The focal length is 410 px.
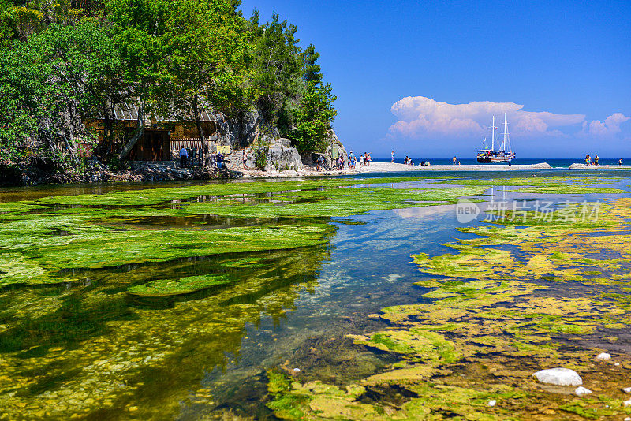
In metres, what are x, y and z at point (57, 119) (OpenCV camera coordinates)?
(-17.64, -6.22, 28.20)

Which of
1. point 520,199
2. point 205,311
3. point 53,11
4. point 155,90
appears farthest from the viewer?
point 53,11

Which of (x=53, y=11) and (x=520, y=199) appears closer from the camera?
(x=520, y=199)

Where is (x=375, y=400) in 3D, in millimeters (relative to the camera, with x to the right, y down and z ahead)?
(398, 1256, 2723)

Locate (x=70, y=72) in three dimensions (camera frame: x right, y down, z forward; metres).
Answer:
(-16.72, -9.45, 28.20)

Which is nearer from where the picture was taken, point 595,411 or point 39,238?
point 595,411

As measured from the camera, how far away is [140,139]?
4209 centimetres

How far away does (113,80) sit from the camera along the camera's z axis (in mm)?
32938

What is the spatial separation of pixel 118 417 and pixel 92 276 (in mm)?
3975

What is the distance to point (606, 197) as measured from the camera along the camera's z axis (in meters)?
18.5

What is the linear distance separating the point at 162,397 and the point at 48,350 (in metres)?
1.46

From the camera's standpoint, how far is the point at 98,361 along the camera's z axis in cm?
331

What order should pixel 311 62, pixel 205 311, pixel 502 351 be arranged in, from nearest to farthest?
pixel 502 351, pixel 205 311, pixel 311 62

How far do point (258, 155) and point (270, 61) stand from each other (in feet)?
48.9

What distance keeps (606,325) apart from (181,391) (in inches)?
151

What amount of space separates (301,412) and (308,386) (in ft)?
1.11

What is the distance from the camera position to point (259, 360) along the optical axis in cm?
333

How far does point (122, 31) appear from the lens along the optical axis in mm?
30391

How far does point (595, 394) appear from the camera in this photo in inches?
105

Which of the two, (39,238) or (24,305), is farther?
(39,238)

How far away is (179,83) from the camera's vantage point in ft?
114

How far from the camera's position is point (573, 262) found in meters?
6.38

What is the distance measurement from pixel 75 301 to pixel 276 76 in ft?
176
